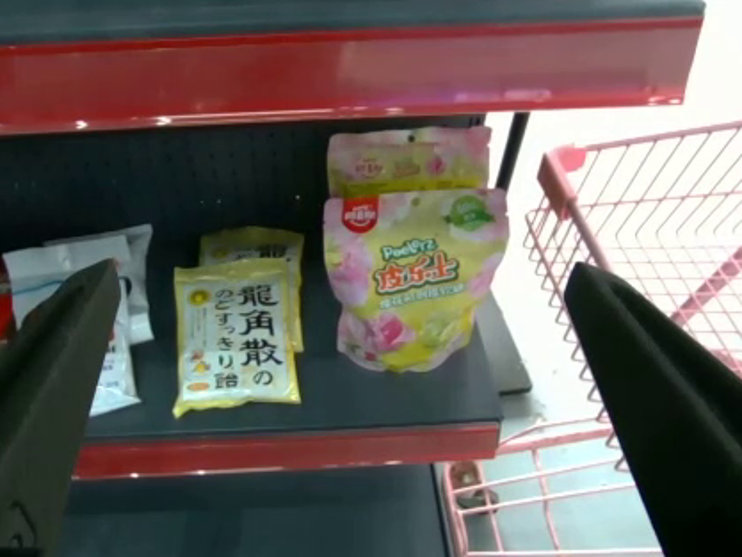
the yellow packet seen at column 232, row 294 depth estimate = 67 cm
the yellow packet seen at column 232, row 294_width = 12 cm
